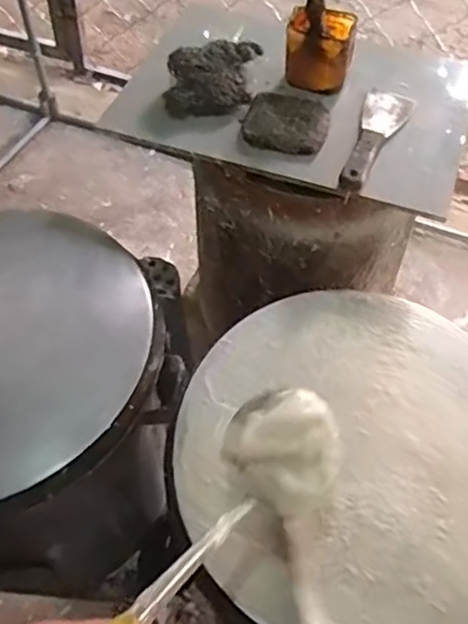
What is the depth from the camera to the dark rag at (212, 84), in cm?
89.6
